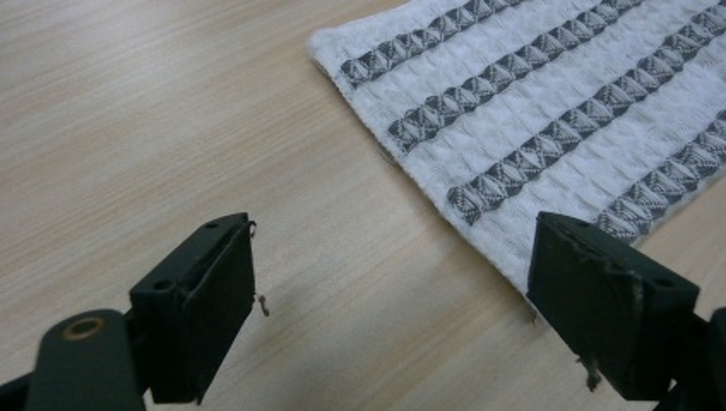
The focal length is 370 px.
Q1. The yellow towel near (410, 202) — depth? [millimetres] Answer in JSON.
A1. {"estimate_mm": null}

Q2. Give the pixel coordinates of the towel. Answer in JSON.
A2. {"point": [548, 120]}

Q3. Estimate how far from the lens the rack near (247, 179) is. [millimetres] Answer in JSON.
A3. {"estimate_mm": null}

